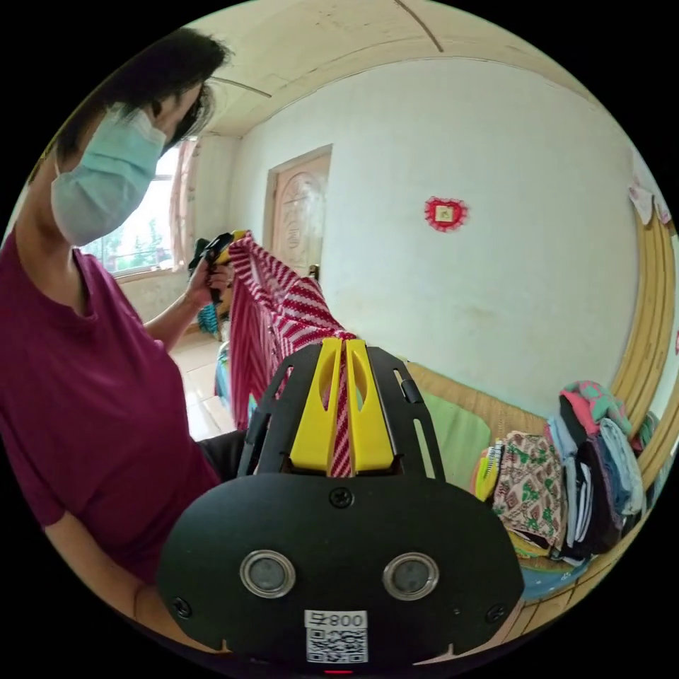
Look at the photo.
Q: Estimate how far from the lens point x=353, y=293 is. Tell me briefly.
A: Looks like 2.10 m.
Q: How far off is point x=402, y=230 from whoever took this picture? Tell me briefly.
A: Looks like 1.61 m.
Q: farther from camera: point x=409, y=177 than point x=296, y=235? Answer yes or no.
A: No.
